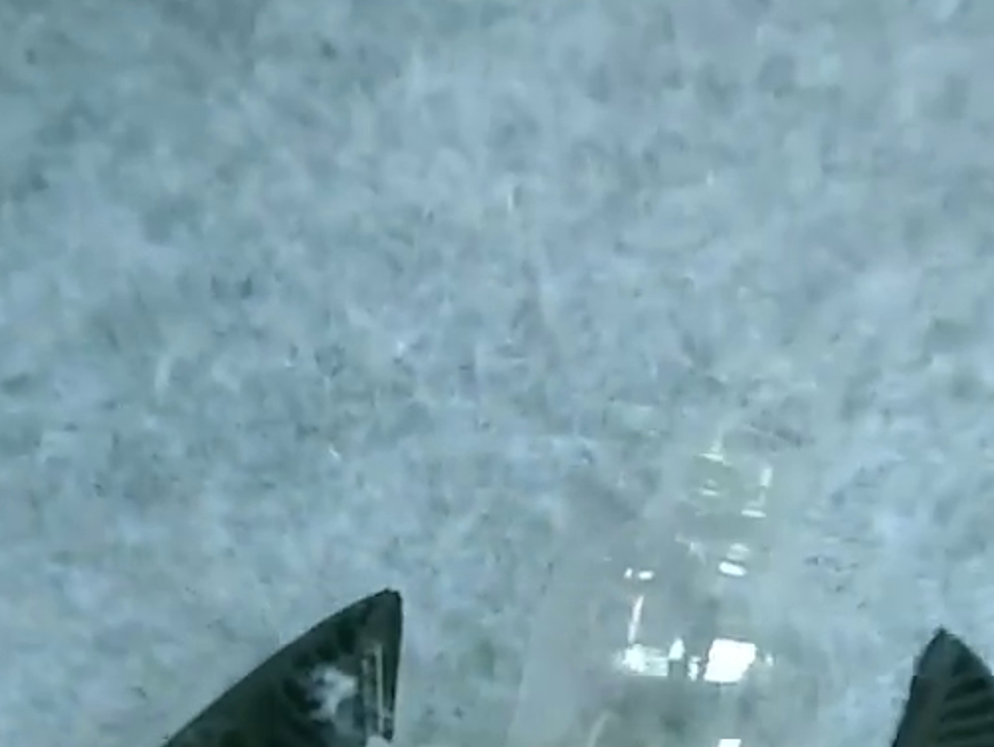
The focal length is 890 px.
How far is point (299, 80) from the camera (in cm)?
11.8
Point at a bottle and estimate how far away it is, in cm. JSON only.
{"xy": [664, 712], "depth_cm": 14.9}
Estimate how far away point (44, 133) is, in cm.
12.1
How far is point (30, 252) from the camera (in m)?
0.125
